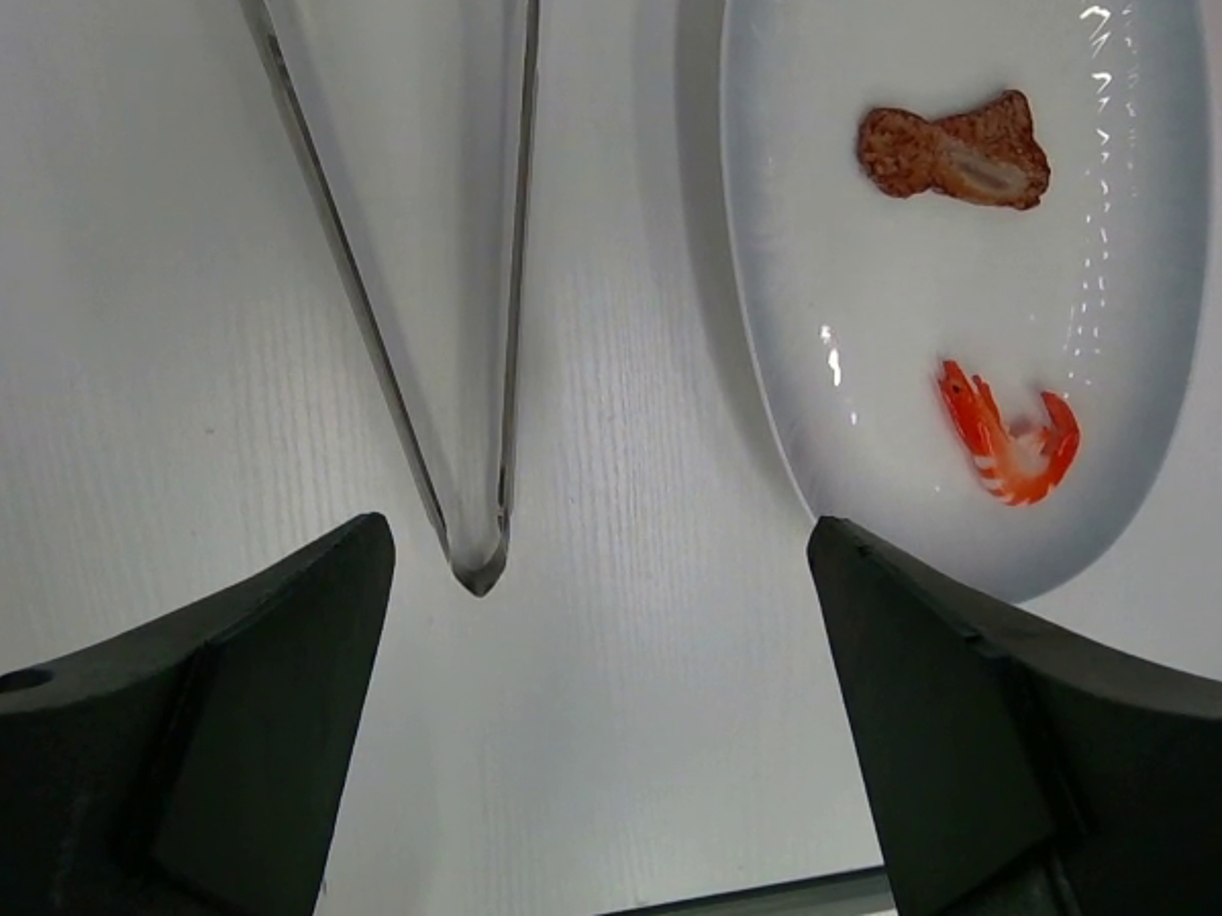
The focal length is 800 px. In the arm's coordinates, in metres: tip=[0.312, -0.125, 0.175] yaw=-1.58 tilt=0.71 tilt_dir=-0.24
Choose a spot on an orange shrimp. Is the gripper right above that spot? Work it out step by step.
Orange shrimp: at (1019, 462)
Going straight down, the gripper lands at: (529, 409)
Offset right in the image ≈ 0.203 m
Offset up in the image ≈ -0.022 m
Image right, in the arm's axes = (cos(yaw), sin(yaw)) = (cos(-1.58), sin(-1.58)) = (-0.009, -1.000)
Image up, in the arm's axes = (-sin(yaw), cos(yaw)) = (1.000, -0.009)
Move = offset right * image right + offset up * image up = 0.203 * (-0.009, -1.000) + (-0.022) * (1.000, -0.009) = (-0.024, -0.203) m
New position = tip + move = (0.312, -0.125) + (-0.024, -0.203) = (0.288, -0.328) m
Distance to move = sqrt((-0.024)^2 + (-0.203)^2) = 0.204 m
Lined up (within 0.02 m)? 0.204 >= 0.02, so no
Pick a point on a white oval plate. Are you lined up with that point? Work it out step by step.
White oval plate: at (1070, 294)
Going straight down, the gripper lands at: (529, 409)
Offset right in the image ≈ 0.226 m
Offset up in the image ≈ 0.047 m
Image right, in the arm's axes = (cos(yaw), sin(yaw)) = (cos(-1.58), sin(-1.58)) = (-0.009, -1.000)
Image up, in the arm's axes = (-sin(yaw), cos(yaw)) = (1.000, -0.009)
Move = offset right * image right + offset up * image up = 0.226 * (-0.009, -1.000) + 0.047 * (1.000, -0.009) = (0.045, -0.226) m
New position = tip + move = (0.312, -0.125) + (0.045, -0.226) = (0.357, -0.351) m
Distance to move = sqrt(0.045^2 + (-0.226)^2) = 0.230 m
Lined up (within 0.02 m)? 0.230 >= 0.02, so no
